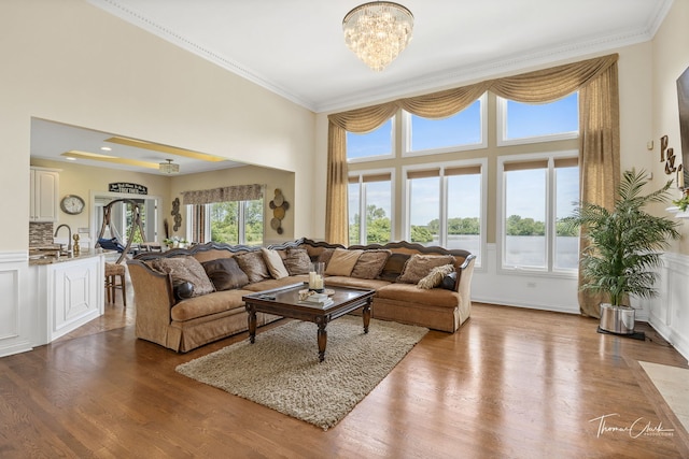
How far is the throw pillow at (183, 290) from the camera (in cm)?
340.8
